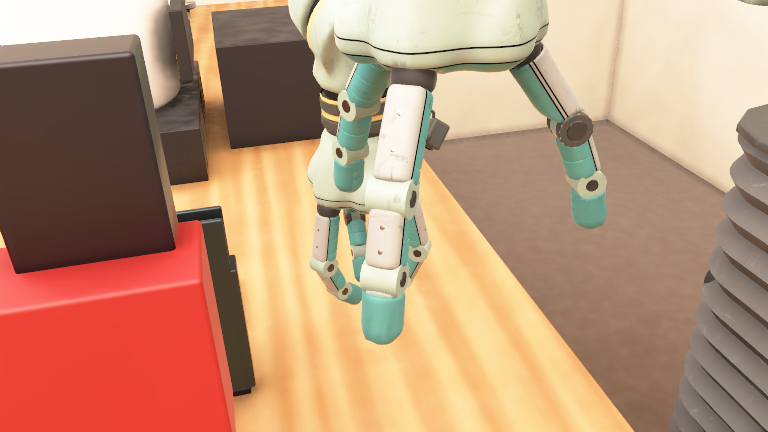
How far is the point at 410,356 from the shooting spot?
67.0cm

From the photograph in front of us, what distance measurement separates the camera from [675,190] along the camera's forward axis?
101.62 inches

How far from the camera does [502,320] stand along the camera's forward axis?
716mm

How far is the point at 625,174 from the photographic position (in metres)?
2.721

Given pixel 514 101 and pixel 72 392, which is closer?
pixel 72 392

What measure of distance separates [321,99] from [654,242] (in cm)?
199.9

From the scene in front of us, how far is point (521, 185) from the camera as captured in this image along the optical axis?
8.732 feet

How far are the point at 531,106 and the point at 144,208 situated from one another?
3.029 meters

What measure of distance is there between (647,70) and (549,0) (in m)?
0.529

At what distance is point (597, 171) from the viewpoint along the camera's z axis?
33.9 centimetres

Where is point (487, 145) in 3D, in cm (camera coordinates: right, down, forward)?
(47.4, -32.3, 303.3)

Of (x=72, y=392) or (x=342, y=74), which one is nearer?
(x=72, y=392)

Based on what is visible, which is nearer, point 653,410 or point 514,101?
point 653,410

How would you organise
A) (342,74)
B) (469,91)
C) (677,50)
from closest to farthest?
(342,74), (677,50), (469,91)

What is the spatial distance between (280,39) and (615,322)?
1281 millimetres

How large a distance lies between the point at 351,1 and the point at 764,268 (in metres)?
0.540

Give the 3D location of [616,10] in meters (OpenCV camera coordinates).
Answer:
(1.059, -0.936, 3.012)

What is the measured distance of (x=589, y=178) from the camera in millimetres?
340

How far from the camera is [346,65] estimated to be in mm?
471

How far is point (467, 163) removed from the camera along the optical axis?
286.5 centimetres

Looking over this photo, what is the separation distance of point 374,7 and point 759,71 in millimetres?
2455

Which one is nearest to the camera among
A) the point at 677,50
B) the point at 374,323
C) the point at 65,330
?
the point at 65,330

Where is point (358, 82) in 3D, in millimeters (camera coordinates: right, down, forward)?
(-13, -70, 348)
